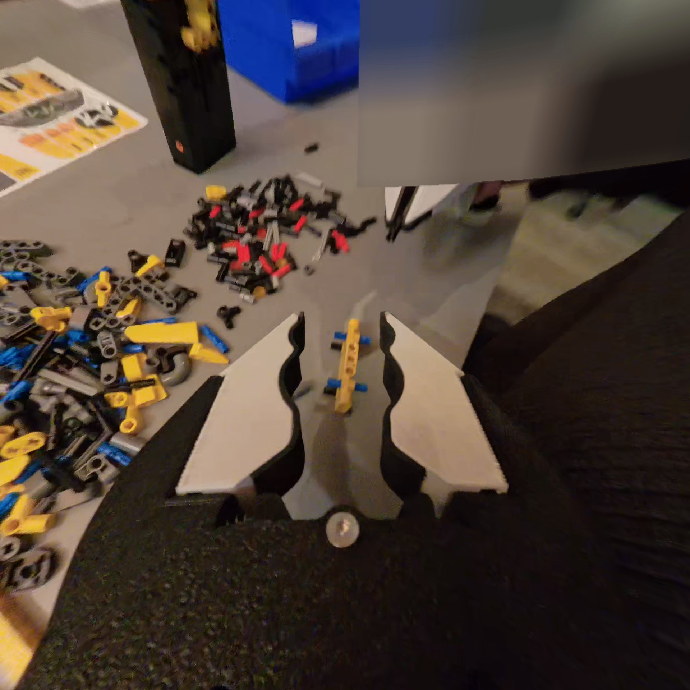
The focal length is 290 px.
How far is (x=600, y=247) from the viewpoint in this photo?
153.1 centimetres

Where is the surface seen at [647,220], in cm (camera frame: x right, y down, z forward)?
(181.9, -75.1, 174.1)

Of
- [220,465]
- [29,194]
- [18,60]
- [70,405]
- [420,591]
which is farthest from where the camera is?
[18,60]

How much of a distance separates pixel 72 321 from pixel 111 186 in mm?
131

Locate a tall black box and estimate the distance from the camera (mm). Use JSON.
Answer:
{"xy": [183, 82], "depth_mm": 197}

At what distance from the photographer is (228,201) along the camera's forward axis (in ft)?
0.766

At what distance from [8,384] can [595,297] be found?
0.332m

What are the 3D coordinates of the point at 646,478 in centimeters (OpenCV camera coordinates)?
(9.0, 4.0, 8.6)

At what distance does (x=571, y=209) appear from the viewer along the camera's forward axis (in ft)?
5.113

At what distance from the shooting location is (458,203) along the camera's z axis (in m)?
0.172

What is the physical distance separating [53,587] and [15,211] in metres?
0.236

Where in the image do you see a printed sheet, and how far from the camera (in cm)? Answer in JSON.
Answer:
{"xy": [52, 115], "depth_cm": 24.6}

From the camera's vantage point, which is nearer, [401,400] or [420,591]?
[420,591]

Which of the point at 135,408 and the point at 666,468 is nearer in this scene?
the point at 666,468

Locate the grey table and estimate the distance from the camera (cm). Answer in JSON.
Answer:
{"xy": [149, 209], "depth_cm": 22.5}

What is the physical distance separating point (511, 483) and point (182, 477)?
7.3 cm

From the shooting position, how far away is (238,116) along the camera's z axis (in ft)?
0.967

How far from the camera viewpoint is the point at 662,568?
0.079 m

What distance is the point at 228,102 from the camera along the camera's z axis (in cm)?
23.9

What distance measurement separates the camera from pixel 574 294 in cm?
19.8
